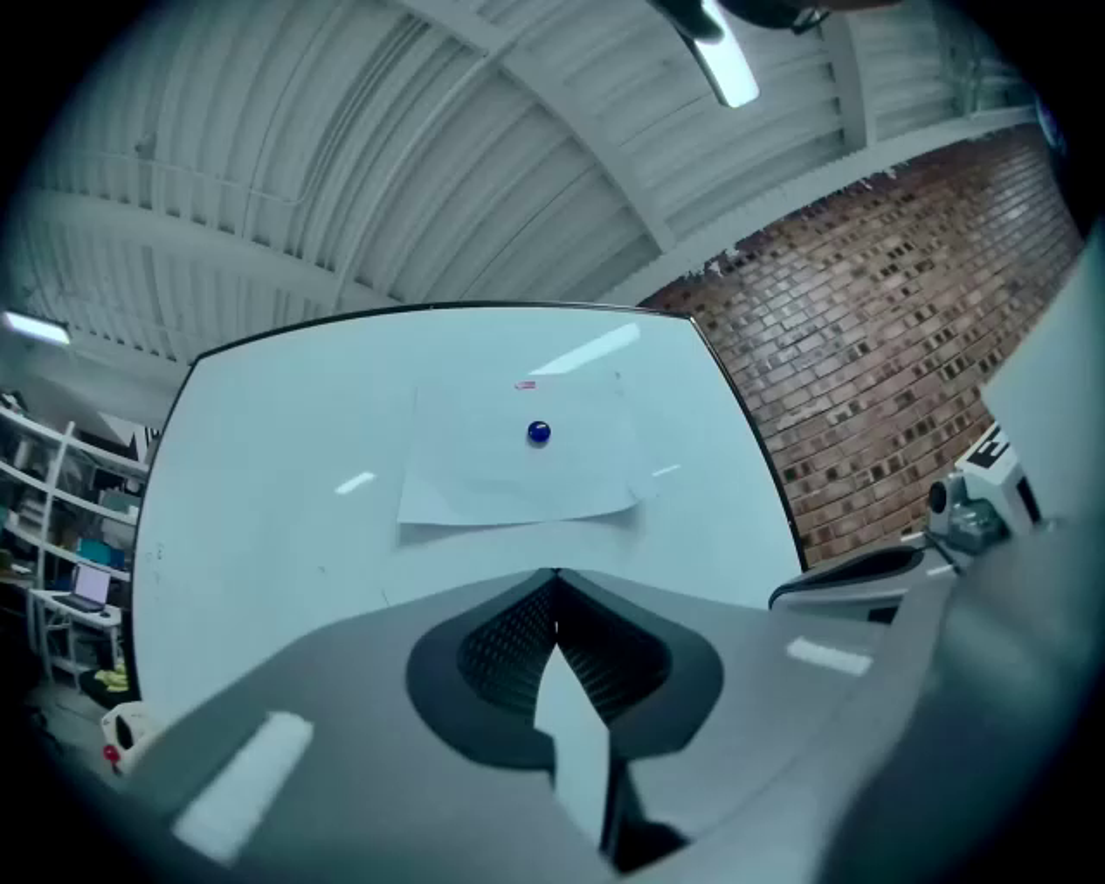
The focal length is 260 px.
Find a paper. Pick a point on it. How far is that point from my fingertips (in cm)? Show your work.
Where the fingertips would meet: at (570, 560), depth: about 11.0 cm
Paper: at (473, 468), depth: about 30.3 cm
Forward = object depth - fingertip depth = 30.3 - 11.0 = 19.3 cm
Right of the fingertips: about -10.2 cm
Down from the fingertips: about -2.0 cm
Total distance = sqrt(forward^2 + right^2 + down^2) = sqrt(19.3^2 + (-10.2)^2 + (-2.0)^2) = 21.9 cm
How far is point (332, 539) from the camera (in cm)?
23.5
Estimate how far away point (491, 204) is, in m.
1.105
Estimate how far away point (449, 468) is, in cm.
29.8
